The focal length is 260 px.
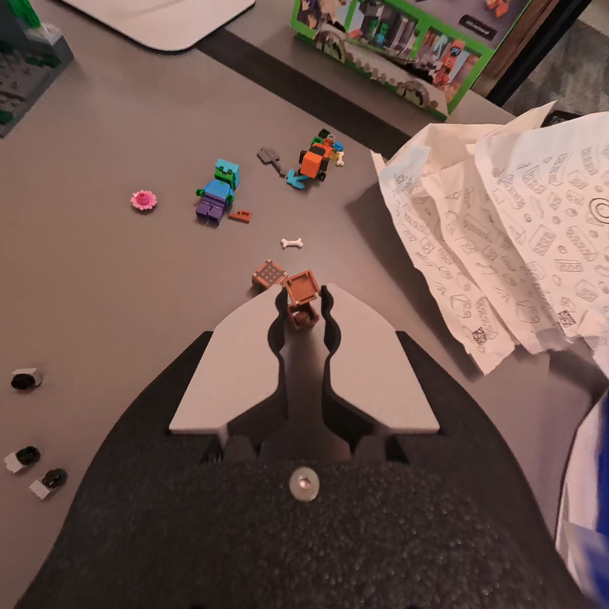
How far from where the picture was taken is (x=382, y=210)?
0.21 meters

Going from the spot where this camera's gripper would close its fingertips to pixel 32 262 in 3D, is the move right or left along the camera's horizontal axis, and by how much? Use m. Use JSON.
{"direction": "left", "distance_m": 0.156}

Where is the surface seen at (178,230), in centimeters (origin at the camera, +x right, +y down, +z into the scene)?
(-8.4, -5.0, 17.2)

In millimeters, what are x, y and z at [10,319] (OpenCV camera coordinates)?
(-155, 8, 134)

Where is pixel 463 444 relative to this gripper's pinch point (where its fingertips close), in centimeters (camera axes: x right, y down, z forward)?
(3.7, 4.2, -8.4)

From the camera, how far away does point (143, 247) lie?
162 millimetres

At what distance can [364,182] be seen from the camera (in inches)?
8.73

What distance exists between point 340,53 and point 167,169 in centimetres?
22.9

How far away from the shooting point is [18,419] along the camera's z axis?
12.1cm

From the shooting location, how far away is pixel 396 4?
8.90 inches

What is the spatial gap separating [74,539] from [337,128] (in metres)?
0.29

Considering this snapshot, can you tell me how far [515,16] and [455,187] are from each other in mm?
148

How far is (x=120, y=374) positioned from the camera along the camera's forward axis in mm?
136

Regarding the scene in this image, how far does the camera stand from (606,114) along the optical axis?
20.9cm

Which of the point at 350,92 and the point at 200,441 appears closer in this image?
the point at 200,441

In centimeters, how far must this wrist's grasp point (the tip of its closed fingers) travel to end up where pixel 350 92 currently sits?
24.4

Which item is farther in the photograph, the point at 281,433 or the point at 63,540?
the point at 281,433

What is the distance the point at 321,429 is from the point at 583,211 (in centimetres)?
27.7

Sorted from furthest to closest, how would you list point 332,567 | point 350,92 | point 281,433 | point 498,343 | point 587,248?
1. point 350,92
2. point 587,248
3. point 498,343
4. point 281,433
5. point 332,567

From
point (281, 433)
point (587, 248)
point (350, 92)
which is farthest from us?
point (350, 92)

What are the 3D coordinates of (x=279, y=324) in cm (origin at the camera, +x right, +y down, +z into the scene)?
(-1.0, 0.8, 10.0)

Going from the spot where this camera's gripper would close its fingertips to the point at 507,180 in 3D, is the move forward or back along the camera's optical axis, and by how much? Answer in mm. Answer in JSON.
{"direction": "forward", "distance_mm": 59}

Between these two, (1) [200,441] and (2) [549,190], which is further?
(2) [549,190]

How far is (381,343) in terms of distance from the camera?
89mm

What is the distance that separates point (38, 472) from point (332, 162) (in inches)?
10.60

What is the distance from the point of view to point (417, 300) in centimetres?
19.0
